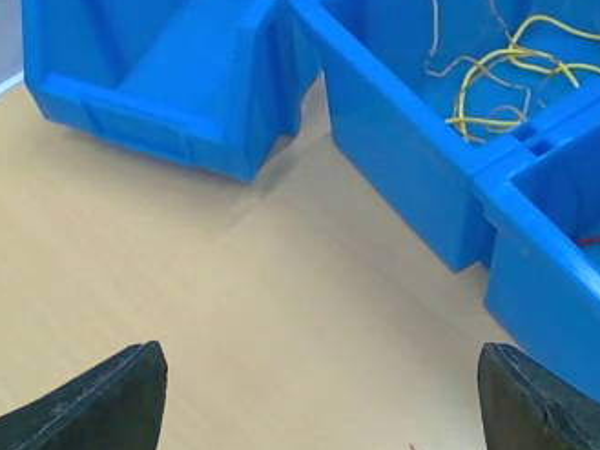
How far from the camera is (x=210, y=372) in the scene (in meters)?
0.39

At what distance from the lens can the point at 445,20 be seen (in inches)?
17.75

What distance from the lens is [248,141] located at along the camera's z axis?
415 mm

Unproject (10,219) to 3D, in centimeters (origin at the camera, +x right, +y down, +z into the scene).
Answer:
(-18.1, -0.3, 45.9)

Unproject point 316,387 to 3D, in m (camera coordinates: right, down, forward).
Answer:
(0.009, 0.086, 0.374)

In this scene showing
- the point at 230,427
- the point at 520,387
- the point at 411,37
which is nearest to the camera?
the point at 520,387

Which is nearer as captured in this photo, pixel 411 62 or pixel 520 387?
pixel 520 387

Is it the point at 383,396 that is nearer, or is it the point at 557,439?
the point at 557,439

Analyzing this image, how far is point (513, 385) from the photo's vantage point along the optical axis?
0.396 feet

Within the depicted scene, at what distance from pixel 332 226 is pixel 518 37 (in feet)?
0.65

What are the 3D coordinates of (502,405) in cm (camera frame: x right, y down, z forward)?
(3.8, 3.4, 12.9)

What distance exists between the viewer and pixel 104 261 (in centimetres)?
43.4

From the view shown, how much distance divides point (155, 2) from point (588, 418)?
1.612ft

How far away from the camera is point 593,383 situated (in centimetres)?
32.3

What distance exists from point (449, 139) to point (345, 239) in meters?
0.12

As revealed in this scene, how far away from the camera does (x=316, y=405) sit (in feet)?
1.21

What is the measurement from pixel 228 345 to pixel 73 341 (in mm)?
88

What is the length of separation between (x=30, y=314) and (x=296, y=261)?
0.16 meters

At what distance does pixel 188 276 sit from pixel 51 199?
112mm

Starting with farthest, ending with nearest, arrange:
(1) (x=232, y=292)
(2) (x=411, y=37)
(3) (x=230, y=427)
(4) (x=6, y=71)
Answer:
(4) (x=6, y=71) > (2) (x=411, y=37) > (1) (x=232, y=292) > (3) (x=230, y=427)

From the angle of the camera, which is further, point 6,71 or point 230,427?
point 6,71

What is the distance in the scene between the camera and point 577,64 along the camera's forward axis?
0.49 meters

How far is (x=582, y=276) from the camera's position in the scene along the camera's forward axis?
0.904 ft
